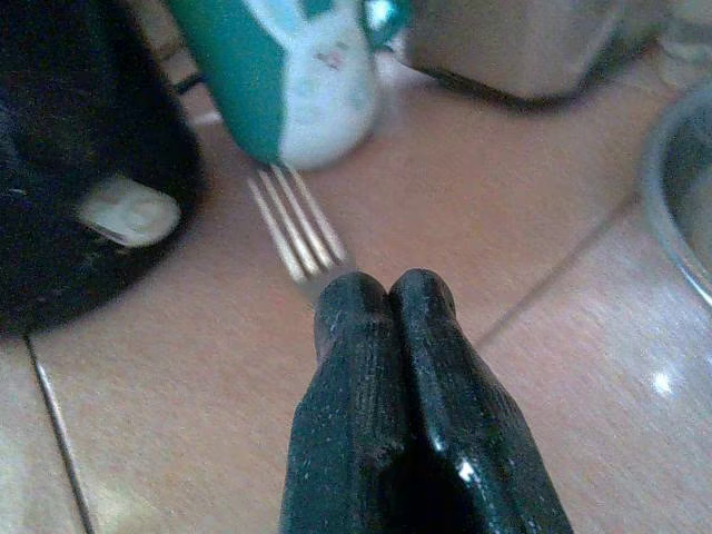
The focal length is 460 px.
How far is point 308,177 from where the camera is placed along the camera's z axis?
0.211 m

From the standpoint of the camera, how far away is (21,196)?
143 millimetres

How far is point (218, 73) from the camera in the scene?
0.177m

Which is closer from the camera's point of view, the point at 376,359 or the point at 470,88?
the point at 376,359

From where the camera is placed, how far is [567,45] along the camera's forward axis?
181 millimetres

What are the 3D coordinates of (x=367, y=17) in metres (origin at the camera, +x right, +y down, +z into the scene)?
(0.003, -0.102, 0.181)

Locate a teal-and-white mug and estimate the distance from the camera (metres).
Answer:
(296,72), 0.169 metres

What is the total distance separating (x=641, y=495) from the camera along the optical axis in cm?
11.1

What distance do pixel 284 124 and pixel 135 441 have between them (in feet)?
0.427

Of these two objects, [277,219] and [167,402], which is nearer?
[167,402]

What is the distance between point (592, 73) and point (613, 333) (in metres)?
0.121

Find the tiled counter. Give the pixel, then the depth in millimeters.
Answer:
(146, 378), 161 millimeters

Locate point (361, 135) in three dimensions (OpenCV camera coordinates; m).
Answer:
(0.000, -0.062, 0.210)

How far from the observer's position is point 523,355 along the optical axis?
0.461ft

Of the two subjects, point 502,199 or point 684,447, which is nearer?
point 684,447

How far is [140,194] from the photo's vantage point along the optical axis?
16.6 centimetres

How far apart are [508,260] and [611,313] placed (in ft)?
0.123

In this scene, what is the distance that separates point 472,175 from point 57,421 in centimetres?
18.7

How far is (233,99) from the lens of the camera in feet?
0.609

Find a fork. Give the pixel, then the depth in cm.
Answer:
(296, 228), 19.3 cm
